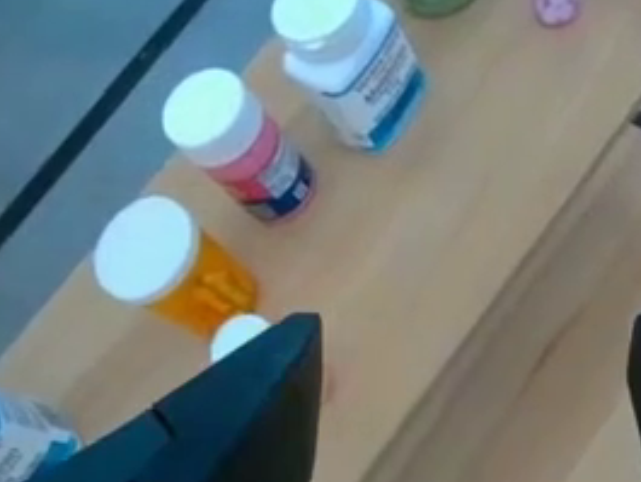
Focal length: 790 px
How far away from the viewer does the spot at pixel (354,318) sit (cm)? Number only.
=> 35.1
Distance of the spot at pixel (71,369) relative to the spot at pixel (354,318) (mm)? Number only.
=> 144
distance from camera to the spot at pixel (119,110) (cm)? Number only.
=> 176.6
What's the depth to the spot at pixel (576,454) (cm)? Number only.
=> 42.7
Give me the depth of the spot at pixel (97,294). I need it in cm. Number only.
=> 40.7
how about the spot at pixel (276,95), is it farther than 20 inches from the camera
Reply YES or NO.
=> NO
